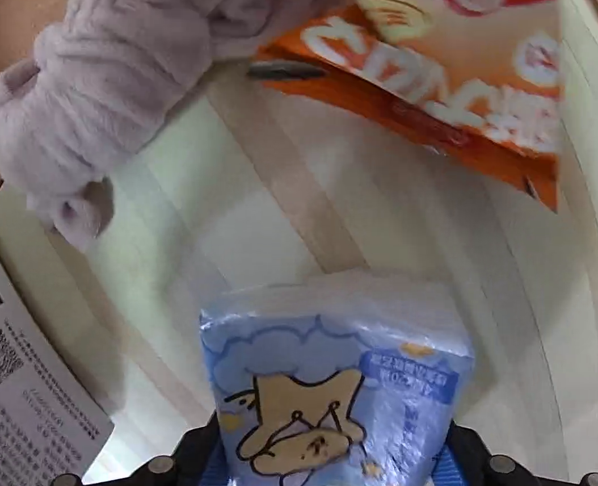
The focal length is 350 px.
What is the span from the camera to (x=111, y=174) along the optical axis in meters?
0.088

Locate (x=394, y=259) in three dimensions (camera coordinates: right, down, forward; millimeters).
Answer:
(24, 4, 84)

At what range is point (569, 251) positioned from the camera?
77 mm

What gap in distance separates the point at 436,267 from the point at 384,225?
1.7 cm

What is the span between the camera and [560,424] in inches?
3.50

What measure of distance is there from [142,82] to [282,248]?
6.1 cm

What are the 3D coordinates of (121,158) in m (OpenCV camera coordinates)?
(-0.049, -0.025, 0.087)

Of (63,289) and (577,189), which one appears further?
(63,289)

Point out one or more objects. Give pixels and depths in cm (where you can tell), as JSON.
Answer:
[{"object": "orange snack bag", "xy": [450, 66]}, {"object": "blue tissue pack", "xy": [326, 418], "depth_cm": 8.2}, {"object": "grey plush cloth", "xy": [127, 49], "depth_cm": 8.0}]

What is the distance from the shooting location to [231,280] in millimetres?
90

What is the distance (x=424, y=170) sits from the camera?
0.259 feet

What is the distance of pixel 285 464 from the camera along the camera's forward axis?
8.6cm

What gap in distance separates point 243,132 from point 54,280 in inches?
3.12

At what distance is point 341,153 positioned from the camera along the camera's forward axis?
0.265ft

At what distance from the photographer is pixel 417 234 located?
8.2 centimetres

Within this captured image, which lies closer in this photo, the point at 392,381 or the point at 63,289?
the point at 392,381

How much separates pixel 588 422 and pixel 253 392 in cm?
13.0

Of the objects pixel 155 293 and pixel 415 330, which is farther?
pixel 155 293
